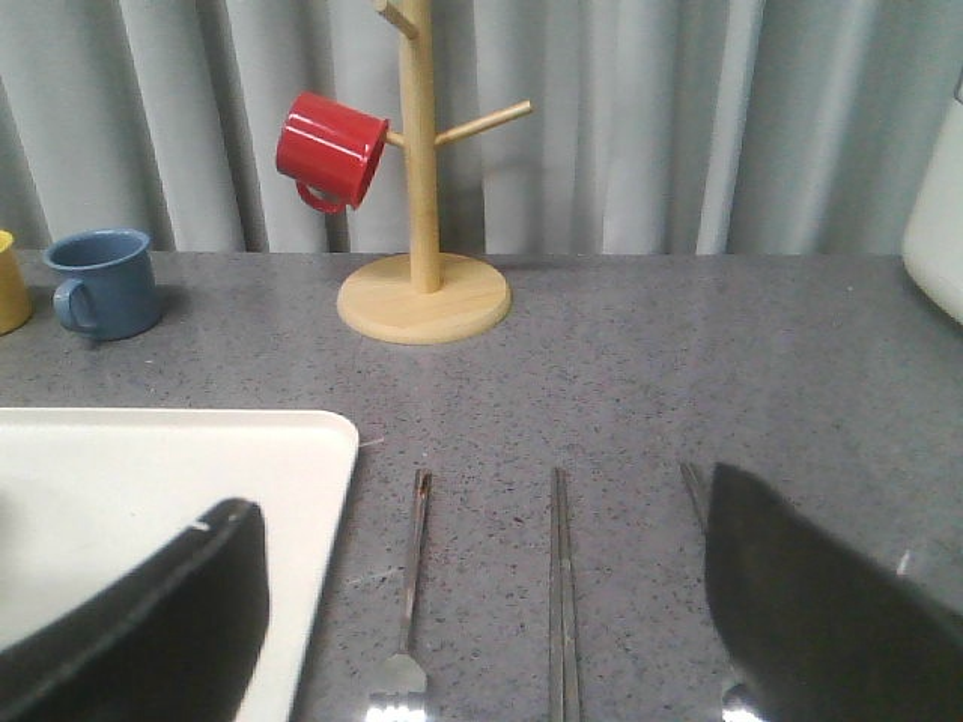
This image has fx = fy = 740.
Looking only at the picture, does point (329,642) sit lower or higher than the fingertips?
lower

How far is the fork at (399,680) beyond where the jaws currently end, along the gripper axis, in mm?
164

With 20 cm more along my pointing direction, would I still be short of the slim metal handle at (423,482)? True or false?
true

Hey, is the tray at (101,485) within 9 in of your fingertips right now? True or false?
false

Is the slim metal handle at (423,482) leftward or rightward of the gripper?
left

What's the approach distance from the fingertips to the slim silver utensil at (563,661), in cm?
17.3

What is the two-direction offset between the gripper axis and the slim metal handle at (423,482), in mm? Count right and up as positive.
-37, -163

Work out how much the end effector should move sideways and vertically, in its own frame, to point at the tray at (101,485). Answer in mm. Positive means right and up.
-229, -164

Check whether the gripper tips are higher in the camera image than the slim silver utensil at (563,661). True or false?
true

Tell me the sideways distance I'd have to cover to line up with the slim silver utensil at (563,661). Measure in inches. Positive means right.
+1.4

